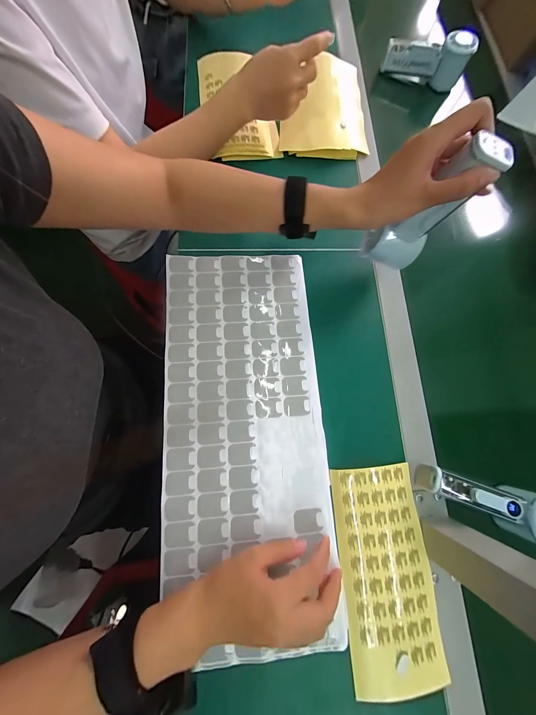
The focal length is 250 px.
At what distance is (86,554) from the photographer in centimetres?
88.5

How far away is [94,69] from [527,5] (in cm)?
77.4

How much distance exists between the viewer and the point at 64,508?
22.4cm

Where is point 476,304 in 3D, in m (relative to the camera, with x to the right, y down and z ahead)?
(0.817, -0.206, 0.965)

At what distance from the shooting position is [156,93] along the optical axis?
754 mm

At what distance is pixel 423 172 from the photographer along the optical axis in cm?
23.0

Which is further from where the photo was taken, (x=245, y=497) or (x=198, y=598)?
(x=245, y=497)

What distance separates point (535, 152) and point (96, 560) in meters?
1.590

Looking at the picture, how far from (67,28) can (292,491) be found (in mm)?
631

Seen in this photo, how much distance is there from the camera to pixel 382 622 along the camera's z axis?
26.4 cm

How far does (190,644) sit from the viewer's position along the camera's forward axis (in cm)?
21.5

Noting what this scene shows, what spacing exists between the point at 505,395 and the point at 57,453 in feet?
4.288

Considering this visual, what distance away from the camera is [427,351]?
3.784ft

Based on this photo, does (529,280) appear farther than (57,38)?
Yes

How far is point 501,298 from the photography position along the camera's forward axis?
0.898 metres

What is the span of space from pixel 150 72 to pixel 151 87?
0.031 meters

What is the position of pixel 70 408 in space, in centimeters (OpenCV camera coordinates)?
(-18.0, 4.7, 22.6)

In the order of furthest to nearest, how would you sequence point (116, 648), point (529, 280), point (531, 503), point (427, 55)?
1. point (529, 280)
2. point (427, 55)
3. point (531, 503)
4. point (116, 648)

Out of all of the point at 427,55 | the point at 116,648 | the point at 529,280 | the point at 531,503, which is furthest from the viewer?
the point at 529,280

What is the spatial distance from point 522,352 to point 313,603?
1.125m

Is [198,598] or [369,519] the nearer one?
[198,598]

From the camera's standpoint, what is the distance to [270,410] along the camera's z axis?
323 mm

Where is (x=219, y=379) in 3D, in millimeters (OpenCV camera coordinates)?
(-64, 30, 327)
